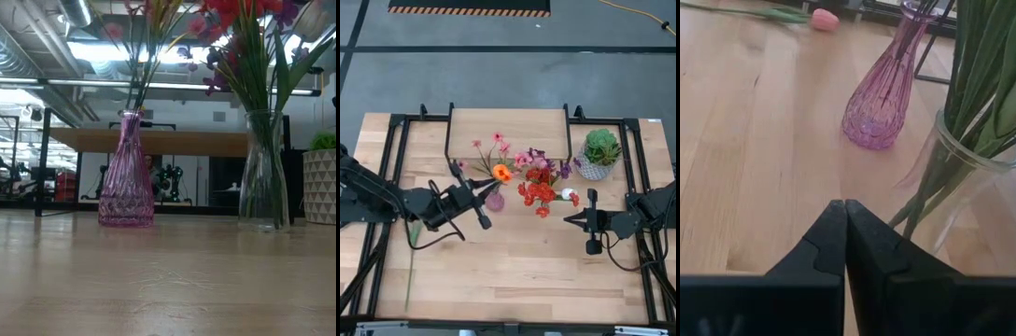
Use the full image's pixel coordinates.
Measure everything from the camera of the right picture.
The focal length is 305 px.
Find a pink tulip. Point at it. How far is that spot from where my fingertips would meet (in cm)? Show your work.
Where the fingertips would meet: at (846, 219), depth ≈ 10.9 cm
Pink tulip: at (824, 19), depth ≈ 51.6 cm
Forward = object depth - fingertip depth = 51.6 - 10.9 = 40.7 cm
Right of the fingertips ≈ 0.3 cm
Down from the fingertips ≈ -27.1 cm
Total distance = √(forward² + right² + down²) = √(40.7² + 0.3² + (-27.1)²) = 48.9 cm
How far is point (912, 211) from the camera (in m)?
0.188
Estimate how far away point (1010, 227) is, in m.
0.306
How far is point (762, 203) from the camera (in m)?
0.266
